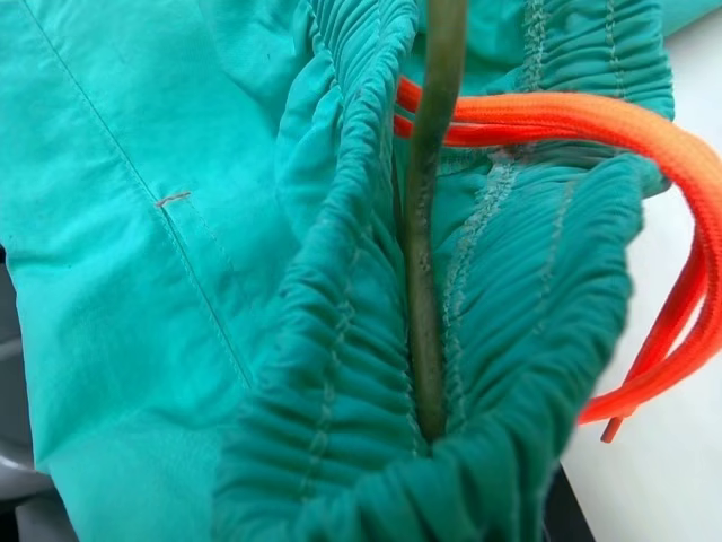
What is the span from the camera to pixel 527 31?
0.316ft

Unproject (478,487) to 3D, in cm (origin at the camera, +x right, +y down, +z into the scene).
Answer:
(1.5, 2.7, 5.6)

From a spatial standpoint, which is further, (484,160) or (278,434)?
(484,160)

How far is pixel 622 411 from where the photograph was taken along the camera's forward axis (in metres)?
0.103

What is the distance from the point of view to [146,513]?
0.384ft

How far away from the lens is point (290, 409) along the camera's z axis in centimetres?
6.9

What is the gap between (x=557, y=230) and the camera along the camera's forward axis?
0.258 ft

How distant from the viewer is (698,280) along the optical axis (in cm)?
7.5

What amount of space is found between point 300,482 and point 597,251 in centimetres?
5.9

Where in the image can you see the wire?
(423,260)

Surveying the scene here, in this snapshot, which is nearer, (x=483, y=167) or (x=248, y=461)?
(x=248, y=461)

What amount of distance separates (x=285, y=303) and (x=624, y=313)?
0.052 metres

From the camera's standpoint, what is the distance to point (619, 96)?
88 mm

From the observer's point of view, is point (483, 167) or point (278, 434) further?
point (483, 167)

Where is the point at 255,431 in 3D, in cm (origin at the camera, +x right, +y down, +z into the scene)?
(-1.5, 2.5, 6.8)

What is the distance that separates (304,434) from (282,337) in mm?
16

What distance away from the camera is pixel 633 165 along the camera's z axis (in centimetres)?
7.6
